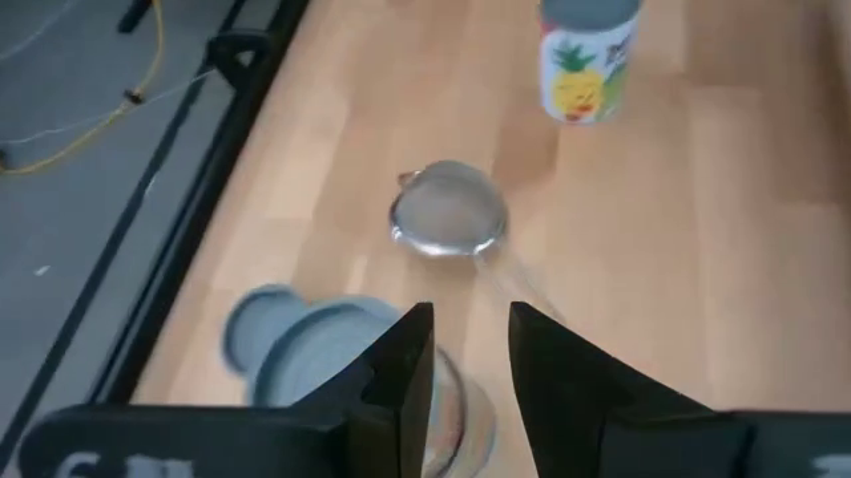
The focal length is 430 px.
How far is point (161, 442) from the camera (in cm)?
3.6
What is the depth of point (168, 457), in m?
0.036
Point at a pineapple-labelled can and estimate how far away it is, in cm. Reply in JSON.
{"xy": [589, 27], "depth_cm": 26.8}
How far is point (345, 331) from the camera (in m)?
0.145
